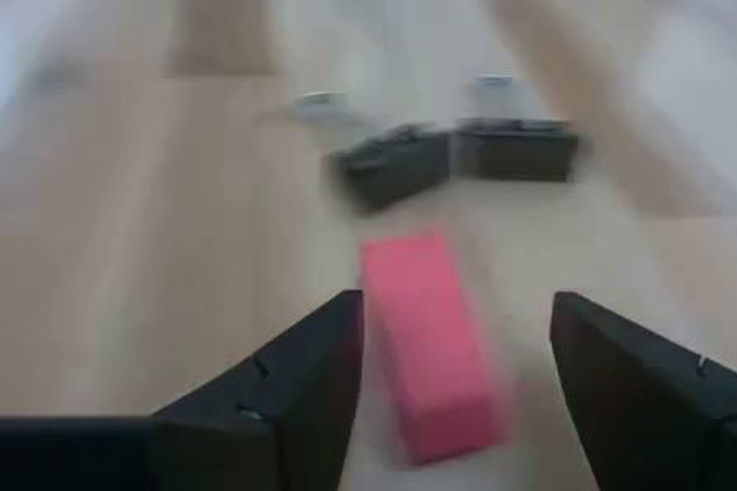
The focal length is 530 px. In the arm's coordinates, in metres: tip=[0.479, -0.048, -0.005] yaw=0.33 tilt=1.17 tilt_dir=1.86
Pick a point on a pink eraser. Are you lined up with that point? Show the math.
Pink eraser: at (433, 342)
Going straight down, the gripper lands at: (455, 323)
Gap right in the image: about -0.005 m
Gap up in the image: about -0.005 m
Image right, in the arm's axes = (cos(yaw), sin(yaw)) = (cos(0.33), sin(0.33)) = (0.946, 0.324)
Image up, in the arm's axes = (-sin(yaw), cos(yaw)) = (-0.324, 0.946)
Move = gap right * image right + gap up * image up = -0.005 * (0.946, 0.324) + (-0.005) * (-0.324, 0.946) = (-0.003, -0.006) m
Target = tip + move = (0.479, -0.048) + (-0.003, -0.006) = (0.476, -0.054) m
Distance to move = sqrt((-0.003)^2 + (-0.006)^2) = 0.007 m
Lined up (within 0.02 m)? 0.007 < 0.02, so yes
